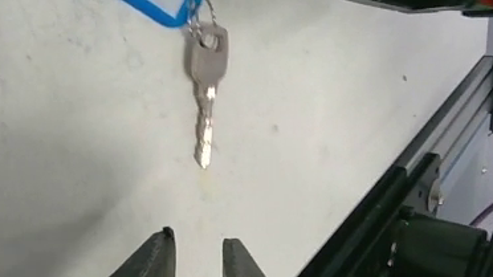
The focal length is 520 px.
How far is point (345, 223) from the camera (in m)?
0.33
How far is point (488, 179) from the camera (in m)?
0.64
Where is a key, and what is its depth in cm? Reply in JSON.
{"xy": [208, 57], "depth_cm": 19.4}
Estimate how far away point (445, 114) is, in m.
0.45
